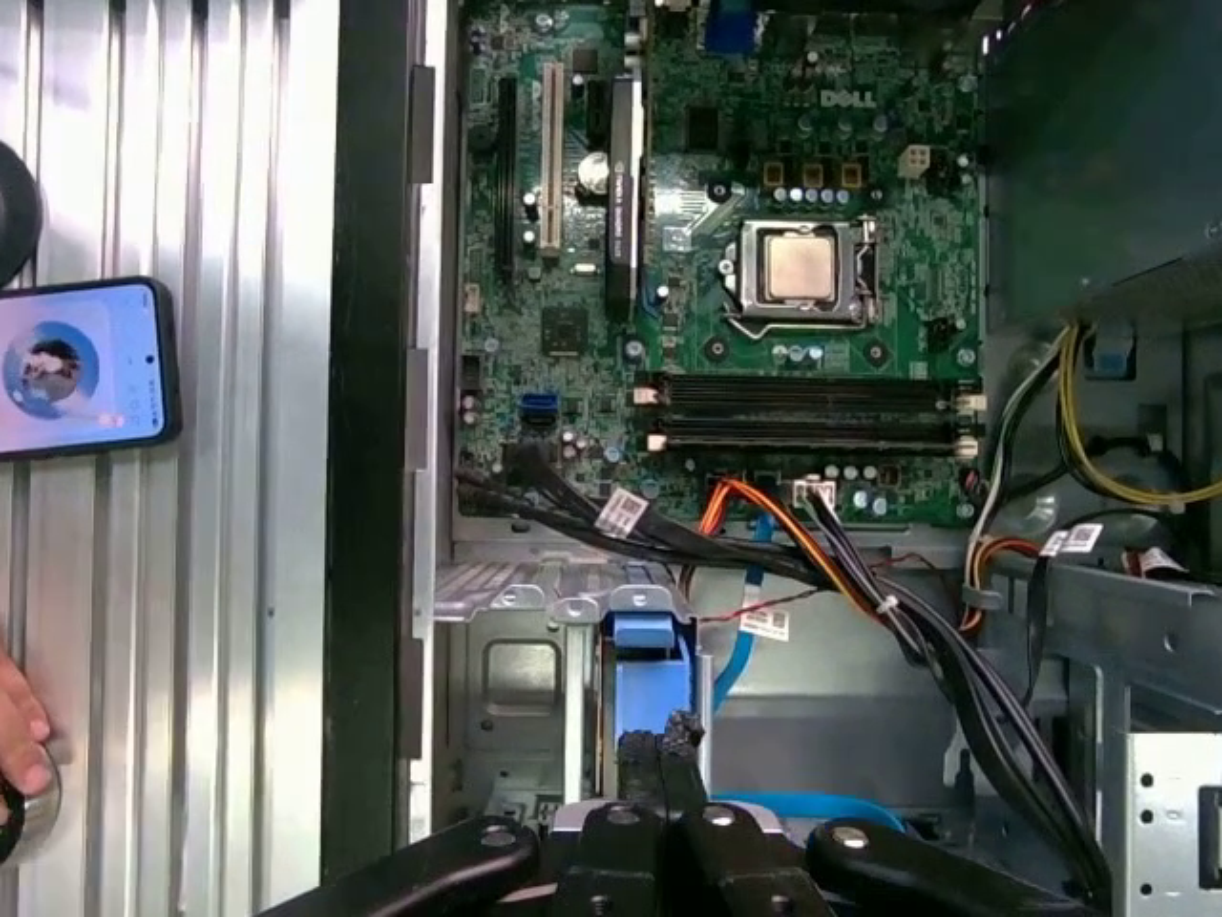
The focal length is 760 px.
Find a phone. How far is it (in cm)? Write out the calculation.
Location: (86, 348)
Edge pixels: (78, 283), (92, 449)
Span in the image = √((92 − 78)² + (449 − 283)²) = 167 px
Physical span ≈ 7.8 cm
Depth = focal length × physical span ÷ span in the image = 760 × 7.8 ÷ 167 = 35.5 cm
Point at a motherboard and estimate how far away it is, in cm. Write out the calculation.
Location: (722, 209)
Edge pixels: (462, 253), (979, 267)
Span in the image = √((979 − 462)² + (267 − 253)²) = 517 px
Physical span ≈ 24.4 cm
Depth = focal length × physical span ÷ span in the image = 760 × 24.4 ÷ 517 = 35.9 cm
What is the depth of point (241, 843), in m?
0.361
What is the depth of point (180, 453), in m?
0.364
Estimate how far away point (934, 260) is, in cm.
35.5
